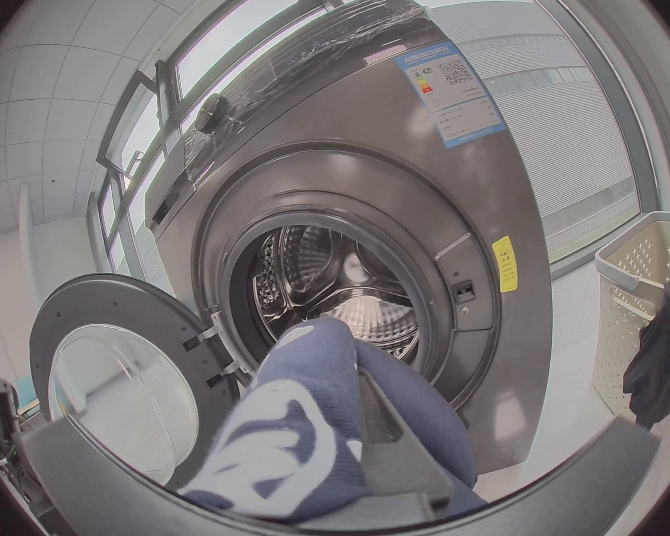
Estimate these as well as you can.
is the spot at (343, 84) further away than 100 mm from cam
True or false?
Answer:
True.
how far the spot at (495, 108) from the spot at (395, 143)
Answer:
The vector from the spot at (495, 108) to the spot at (395, 143) has a length of 107 mm.
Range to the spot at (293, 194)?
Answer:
The depth of the spot at (293, 194) is 219 mm.
